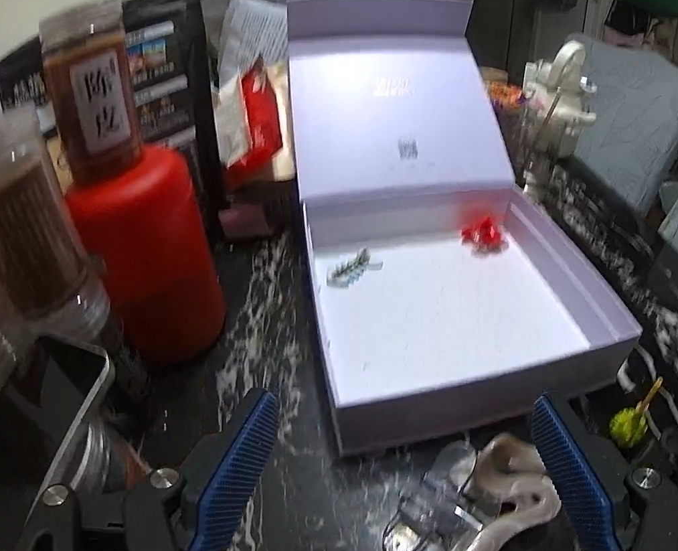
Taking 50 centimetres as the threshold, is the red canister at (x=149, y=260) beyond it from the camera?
Nope

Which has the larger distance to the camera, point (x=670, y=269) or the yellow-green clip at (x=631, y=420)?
Point (x=670, y=269) lies farther out.

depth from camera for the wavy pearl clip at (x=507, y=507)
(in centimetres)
About 18.8 centimetres from the camera.

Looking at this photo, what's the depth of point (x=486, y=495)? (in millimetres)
It's roughly 187 millimetres from the lens.

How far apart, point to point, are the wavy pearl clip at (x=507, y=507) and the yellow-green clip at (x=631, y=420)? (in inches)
About 4.3 inches.

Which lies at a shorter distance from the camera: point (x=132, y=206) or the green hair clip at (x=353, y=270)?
Point (x=132, y=206) is closest.

